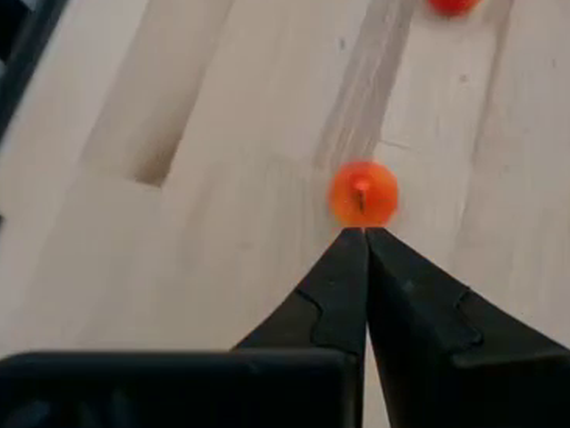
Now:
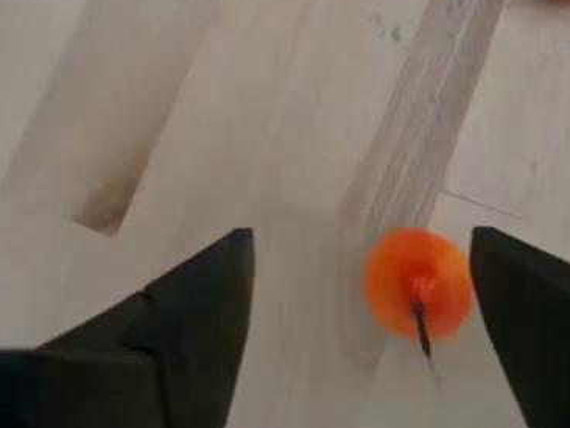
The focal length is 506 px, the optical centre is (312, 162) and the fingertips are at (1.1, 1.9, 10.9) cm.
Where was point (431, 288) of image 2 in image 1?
[368, 187]
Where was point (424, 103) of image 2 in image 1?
[363, 86]
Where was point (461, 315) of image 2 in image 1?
[391, 211]
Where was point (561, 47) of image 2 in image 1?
[450, 45]
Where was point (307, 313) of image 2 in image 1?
[293, 226]
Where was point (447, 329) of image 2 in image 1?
[382, 218]
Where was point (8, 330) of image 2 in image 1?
[90, 255]
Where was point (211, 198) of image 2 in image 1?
[225, 160]
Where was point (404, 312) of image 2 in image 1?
[353, 209]
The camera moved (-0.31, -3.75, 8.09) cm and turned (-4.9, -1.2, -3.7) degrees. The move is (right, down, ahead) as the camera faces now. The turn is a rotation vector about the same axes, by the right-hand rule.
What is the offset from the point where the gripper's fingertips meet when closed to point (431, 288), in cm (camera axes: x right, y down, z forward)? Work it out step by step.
Match in image 1: (368, 187)
Lens distortion: small
Without the rotation = (368, 187) rotated by (4.9, 1.2, 3.7) degrees = (378, 148)
Shift in y = 148 − 288 = -140 px
Pixels from centre = 148 − 162 = -14 px
Depth = (focal length × move down − pixels from centre × move ahead) / shift = (506 × (-3.75) − (-14) × 8.09) / (-140) = (-1897.5 − (-113.26)) / (-140) = -1784.24 / (-140) = 12.7 cm
Right of the camera = (x − centre x) × depth / focal length = (431 − 312) × 12.7 / 506 = 3.0 cm
Down from the camera = (y − centre y) × depth / focal length = (288 − 162) × 12.7 / 506 = 3.2 cm
From the fingertips = (right, down, depth) − fingertips = (3.0, 3.2, 12.7) − (1.1, 1.9, 10.9) = (1.9, 1.3, 1.8) cm
Is that point where the fingertips would close? no
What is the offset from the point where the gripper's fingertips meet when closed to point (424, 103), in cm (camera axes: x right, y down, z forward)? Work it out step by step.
Match in image 1: (363, 86)
Lens distortion: small
Without the rotation = (363, 86) rotated by (4.9, 1.2, 3.7) degrees = (381, 45)
Shift in y = 45 − 103 = -58 px
Pixels from centre = 45 − 162 = -117 px
Depth = (focal length × move down − pixels from centre × move ahead) / shift = (506 × (-3.75) − (-117) × 8.09) / (-58) = (-1897.5 − (-946.53)) / (-58) = -950.97 / (-58) = 16.4 cm
Right of the camera = (x − centre x) × depth / focal length = (424 − 312) × 16.4 / 506 = 3.6 cm
Down from the camera = (y − centre y) × depth / focal length = (103 − 162) × 16.4 / 506 = -1.9 cm
From the fingertips = (right, down, depth) − fingertips = (3.6, -1.9, 16.4) − (1.1, 1.9, 10.9) = (2.5, -3.8, 5.5) cm
Is that point where the fingertips would close? no
